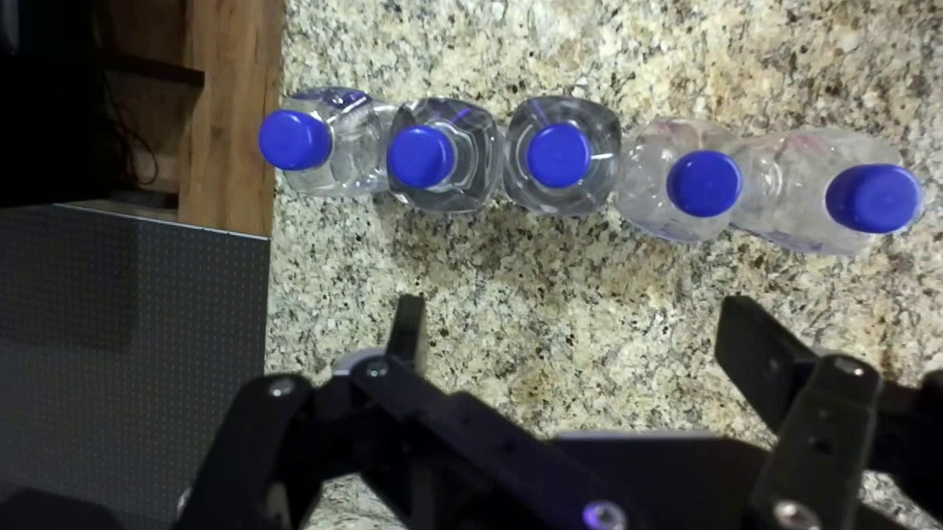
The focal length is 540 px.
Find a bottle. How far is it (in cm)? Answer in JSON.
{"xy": [564, 133], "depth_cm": 24.5}
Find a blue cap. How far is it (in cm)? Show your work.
Location: (872, 193)
Edge pixels: (873, 165), (873, 232)
Apparent span = 232 − 165 = 67 px
True span ≈ 2.9 cm
Distance from the camera = focal length × true span / apparent span = 540 × 2.9 / 67 = 23.4 cm
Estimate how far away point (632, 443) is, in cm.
9.5
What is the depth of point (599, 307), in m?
0.440
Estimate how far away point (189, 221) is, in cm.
143.7
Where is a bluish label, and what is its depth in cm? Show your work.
Location: (342, 98)
Edge pixels: (296, 99), (370, 99)
Apparent span = 370 − 296 = 74 px
True span ≈ 4.2 cm
Distance from the camera = focal length × true span / apparent span = 540 × 4.2 / 74 = 30.6 cm
